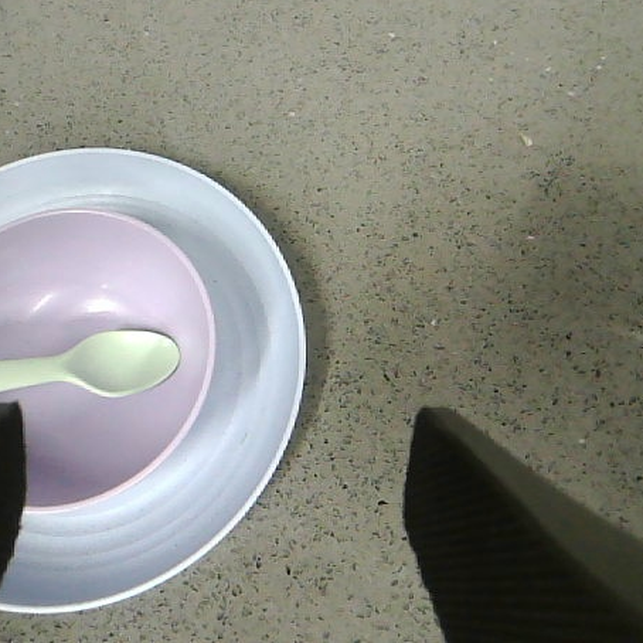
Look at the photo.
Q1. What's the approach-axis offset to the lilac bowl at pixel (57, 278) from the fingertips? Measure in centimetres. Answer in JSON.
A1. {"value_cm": 22.8}

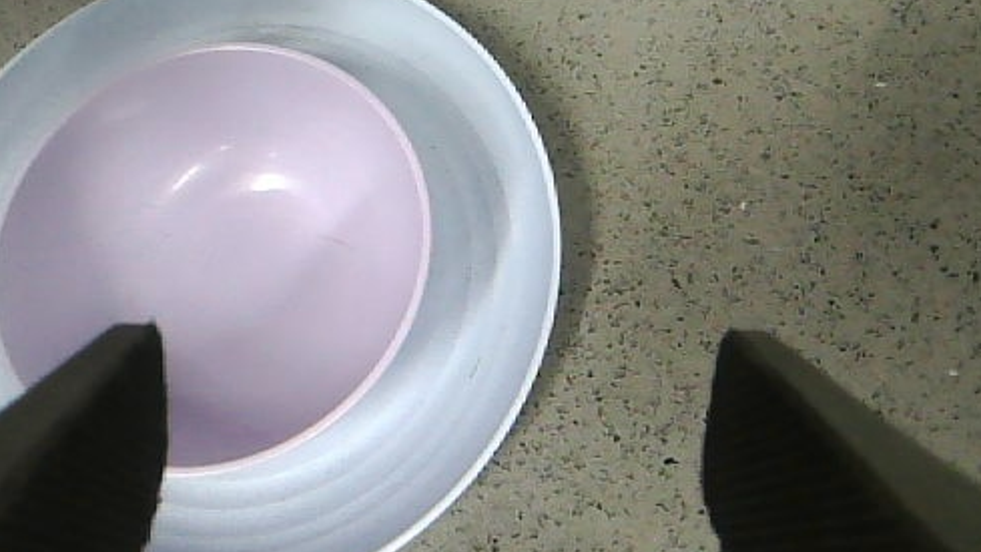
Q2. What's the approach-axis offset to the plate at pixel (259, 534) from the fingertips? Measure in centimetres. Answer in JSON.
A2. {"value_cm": 14.4}

